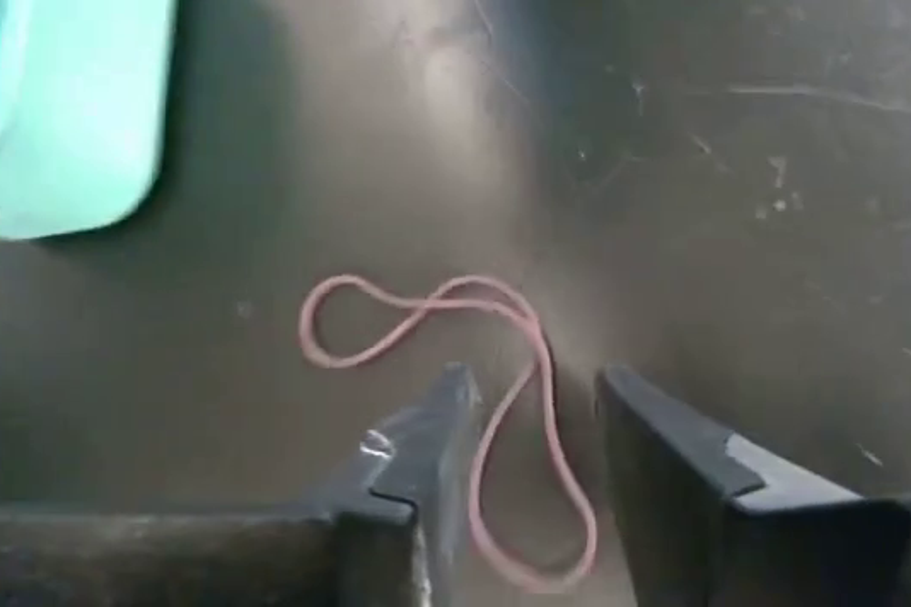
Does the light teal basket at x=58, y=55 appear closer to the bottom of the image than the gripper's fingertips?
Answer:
No
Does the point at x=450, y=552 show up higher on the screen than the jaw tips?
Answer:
No
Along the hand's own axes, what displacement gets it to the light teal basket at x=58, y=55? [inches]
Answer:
Left: 5.7in, up: 2.6in, forward: 3.5in
